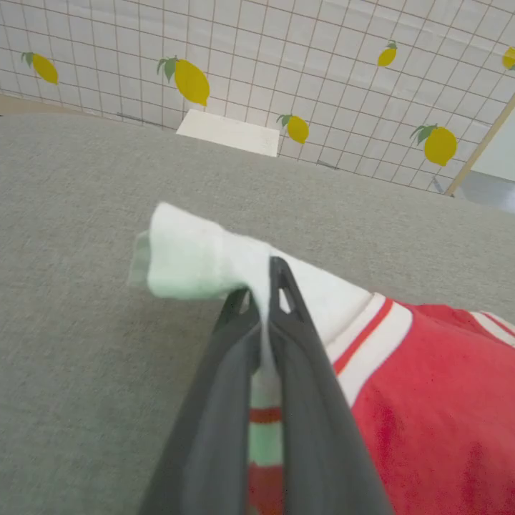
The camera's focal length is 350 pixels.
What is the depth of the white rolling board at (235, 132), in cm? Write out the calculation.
True size ~ 22.0 cm
Endpoints: (182, 120), (277, 143)
Size in pixels = sqrt((277 - 182)**2 + (143 - 120)**2) = 98 px
Depth = focal length * true size / size in pixels = 350 * 22.0 / 98 = 78.6 cm
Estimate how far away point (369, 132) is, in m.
0.818
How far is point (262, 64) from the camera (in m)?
0.742
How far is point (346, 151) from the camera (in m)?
0.859
